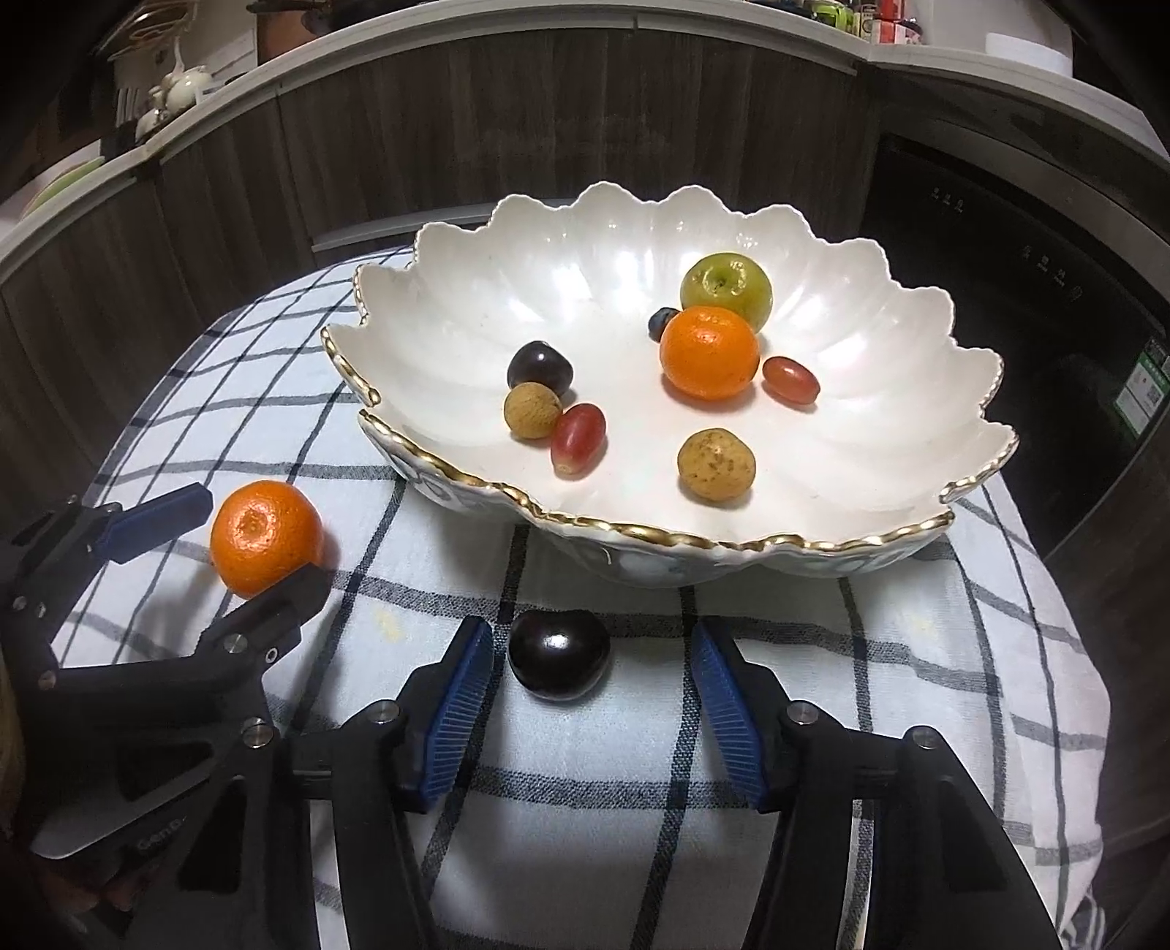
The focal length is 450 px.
[request] Any plum in view?
[reply] yep
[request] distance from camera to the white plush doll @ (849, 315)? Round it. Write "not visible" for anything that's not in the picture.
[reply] not visible
